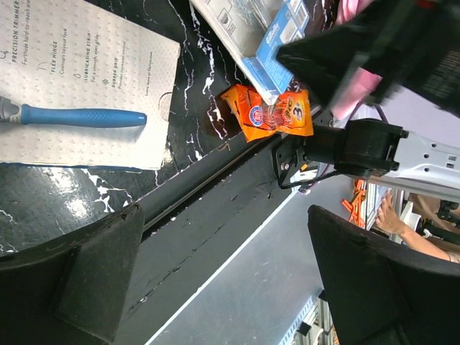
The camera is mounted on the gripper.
### Tell me whether the orange packet is left or right of the end effector.
Right

### how far forward along the gripper's axis is the orange packet relative to the finger tips
~0.207 metres

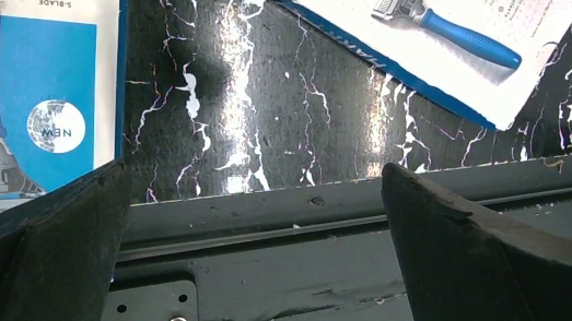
### Tell me whether the box at column 19, row 8 is left or right of the end effector.
Left

### how far forward along the gripper's axis is the box at column 19, row 8 relative to the finger tips
~0.087 metres

